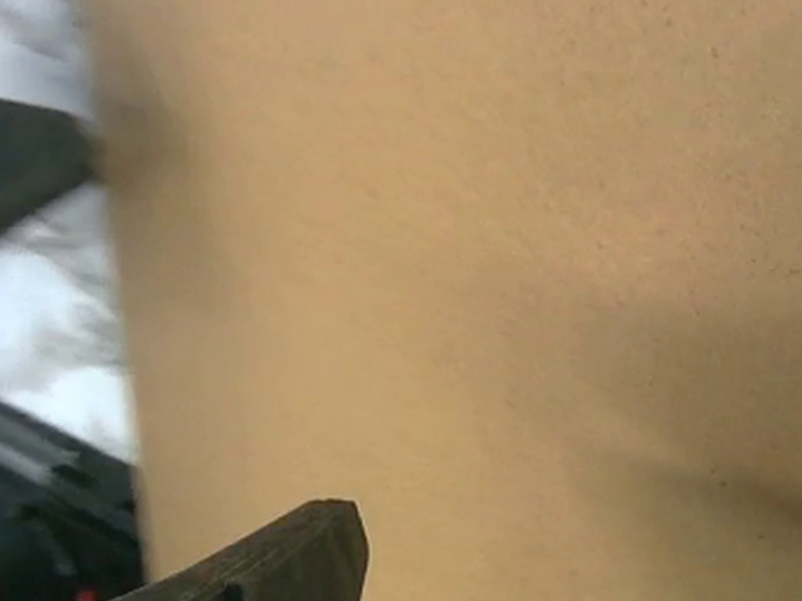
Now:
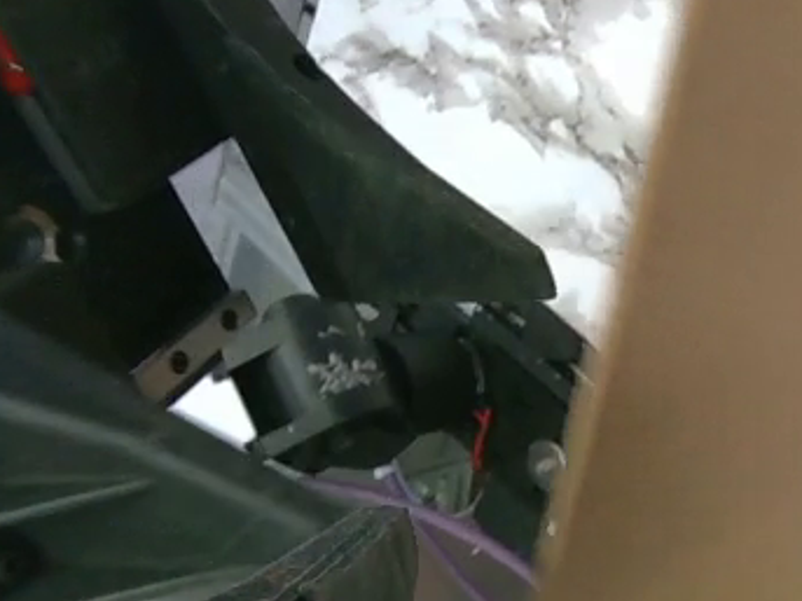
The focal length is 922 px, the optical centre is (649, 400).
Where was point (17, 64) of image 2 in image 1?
out of view
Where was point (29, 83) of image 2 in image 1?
out of view
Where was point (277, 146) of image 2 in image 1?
moved
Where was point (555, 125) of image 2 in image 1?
out of view
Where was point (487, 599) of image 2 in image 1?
out of view
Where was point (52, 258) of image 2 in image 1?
out of view
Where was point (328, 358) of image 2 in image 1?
out of view
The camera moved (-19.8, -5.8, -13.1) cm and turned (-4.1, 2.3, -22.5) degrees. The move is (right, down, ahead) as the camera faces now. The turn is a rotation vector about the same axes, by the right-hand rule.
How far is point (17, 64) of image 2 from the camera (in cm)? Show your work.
Same point in image 1: out of view, so can't triangulate
Depth by eye ~ 18.8 cm
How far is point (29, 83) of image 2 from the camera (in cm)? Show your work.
Same point in image 1: out of view, so can't triangulate
Depth by eye ~ 19.1 cm
